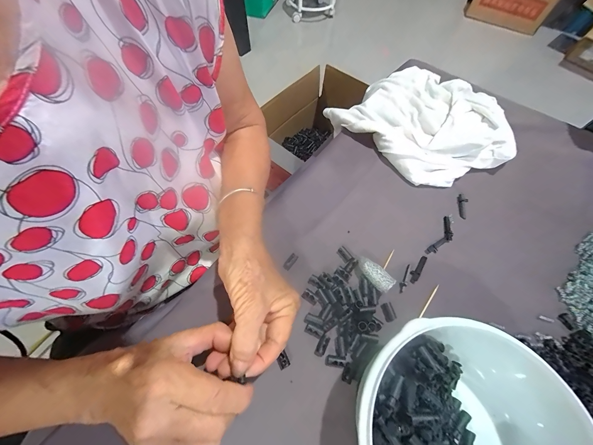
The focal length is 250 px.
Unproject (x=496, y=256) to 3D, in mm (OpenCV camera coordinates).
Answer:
(247, 42, 308)

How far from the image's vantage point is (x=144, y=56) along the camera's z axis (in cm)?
17.0

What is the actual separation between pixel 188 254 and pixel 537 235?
1.471 feet

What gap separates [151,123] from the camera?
190 millimetres

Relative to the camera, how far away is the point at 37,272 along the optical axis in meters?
0.187

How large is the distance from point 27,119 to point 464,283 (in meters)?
0.399

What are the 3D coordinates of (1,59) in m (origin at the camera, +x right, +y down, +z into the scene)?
(-0.144, -0.079, 0.121)

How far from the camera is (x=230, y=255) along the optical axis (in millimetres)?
229

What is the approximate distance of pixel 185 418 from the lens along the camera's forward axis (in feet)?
0.556

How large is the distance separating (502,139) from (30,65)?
1.590 ft

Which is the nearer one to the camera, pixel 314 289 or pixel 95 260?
pixel 95 260

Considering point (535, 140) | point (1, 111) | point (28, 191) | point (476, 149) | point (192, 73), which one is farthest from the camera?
point (535, 140)

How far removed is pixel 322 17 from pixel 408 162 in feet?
5.322

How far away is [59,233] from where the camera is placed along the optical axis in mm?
174

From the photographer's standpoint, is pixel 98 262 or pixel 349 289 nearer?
pixel 98 262

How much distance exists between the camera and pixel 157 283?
30.1 cm

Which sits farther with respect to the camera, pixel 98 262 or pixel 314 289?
pixel 314 289

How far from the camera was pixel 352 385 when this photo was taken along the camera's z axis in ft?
0.801

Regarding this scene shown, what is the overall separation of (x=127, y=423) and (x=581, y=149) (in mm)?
640

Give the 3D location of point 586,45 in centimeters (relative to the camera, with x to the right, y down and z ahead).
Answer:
(137.1, -83.7, 117.7)

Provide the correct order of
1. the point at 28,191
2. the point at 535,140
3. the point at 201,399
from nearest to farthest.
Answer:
the point at 28,191 < the point at 201,399 < the point at 535,140

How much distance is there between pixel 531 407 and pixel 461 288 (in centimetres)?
11.5

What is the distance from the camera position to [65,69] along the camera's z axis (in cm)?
14.0
